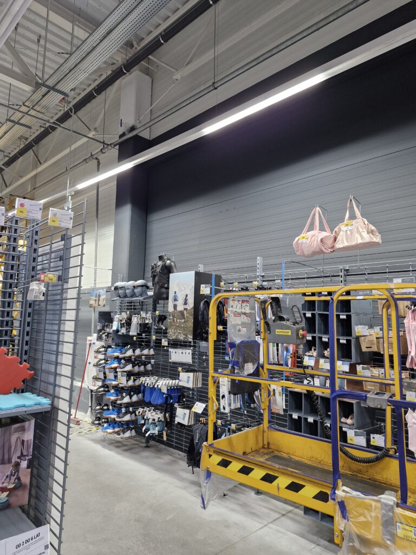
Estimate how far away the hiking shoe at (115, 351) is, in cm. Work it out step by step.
Opposite edges: (106, 350), (124, 350)
Physical span across the line of sight ~ 25.0 cm
Span in pixels = 124 - 106 = 18 px
Focal length ~ 370 px
Distance from the camera = focal length * physical span / span in pixels = 370 * 25.0 / 18 = 513.9 cm
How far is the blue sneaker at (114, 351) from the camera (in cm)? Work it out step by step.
Opposite edges: (106, 350), (124, 350)
Physical span across the line of sight ~ 25.0 cm
Span in pixels = 124 - 106 = 18 px
Distance from the camera = focal length * physical span / span in pixels = 370 * 25.0 / 18 = 513.9 cm
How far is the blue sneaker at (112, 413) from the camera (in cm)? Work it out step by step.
Opposite edges: (103, 412), (121, 413)
Physical span across the line of sight ~ 26.3 cm
Span in pixels = sqrt((121 - 103)**2 + (413 - 412)**2) = 18 px
Distance from the camera = focal length * physical span / span in pixels = 370 * 26.3 / 18 = 540.6 cm
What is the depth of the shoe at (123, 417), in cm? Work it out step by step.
Opposite edges: (115, 418), (134, 416)
Physical span across the line of sight ~ 26.4 cm
Span in pixels = sqrt((134 - 115)**2 + (418 - 416)**2) = 19 px
Distance from the camera = focal length * physical span / span in pixels = 370 * 26.4 / 19 = 514.1 cm
